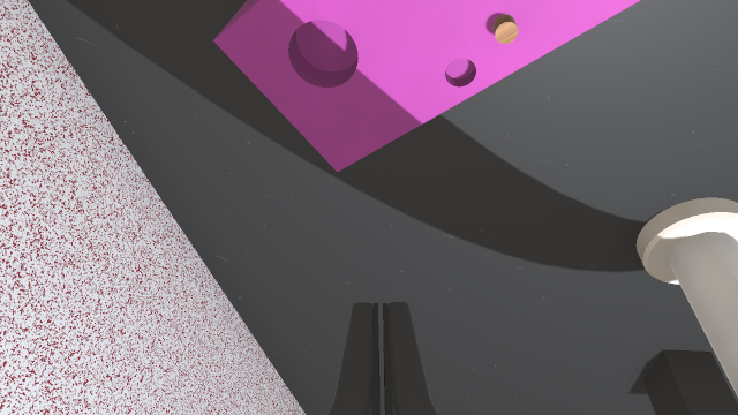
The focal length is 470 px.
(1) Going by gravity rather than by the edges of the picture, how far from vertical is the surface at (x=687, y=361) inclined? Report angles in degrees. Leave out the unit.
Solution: 0
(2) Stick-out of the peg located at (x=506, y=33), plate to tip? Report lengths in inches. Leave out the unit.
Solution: 0.4
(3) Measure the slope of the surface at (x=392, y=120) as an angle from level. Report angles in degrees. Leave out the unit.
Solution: 0
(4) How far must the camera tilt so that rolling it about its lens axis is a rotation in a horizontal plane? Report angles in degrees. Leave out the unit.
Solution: 42
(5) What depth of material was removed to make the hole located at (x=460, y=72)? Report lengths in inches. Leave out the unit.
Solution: 0.4
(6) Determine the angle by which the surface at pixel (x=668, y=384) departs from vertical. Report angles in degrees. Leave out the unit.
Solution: 0
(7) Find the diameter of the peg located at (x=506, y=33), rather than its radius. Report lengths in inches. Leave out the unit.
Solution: 0.4
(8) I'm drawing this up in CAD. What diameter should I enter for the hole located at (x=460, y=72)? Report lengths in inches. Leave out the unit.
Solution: 0.7
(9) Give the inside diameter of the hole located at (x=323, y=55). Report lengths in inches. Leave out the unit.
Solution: 1.5
